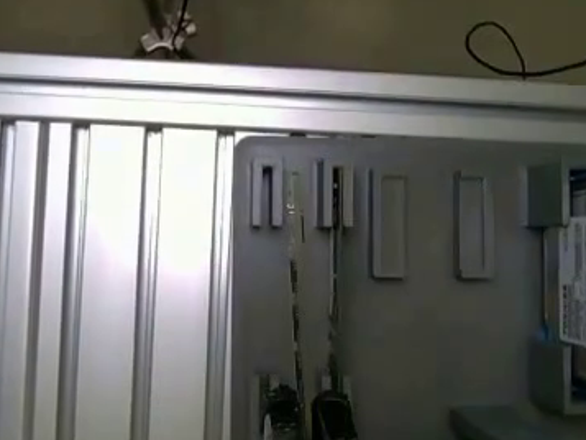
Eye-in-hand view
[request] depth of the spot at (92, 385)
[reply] 33.6 cm
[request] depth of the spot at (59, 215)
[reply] 33.8 cm
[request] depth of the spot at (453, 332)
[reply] 34.8 cm
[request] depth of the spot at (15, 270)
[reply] 33.3 cm
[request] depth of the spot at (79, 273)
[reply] 33.9 cm
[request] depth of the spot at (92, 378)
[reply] 33.6 cm
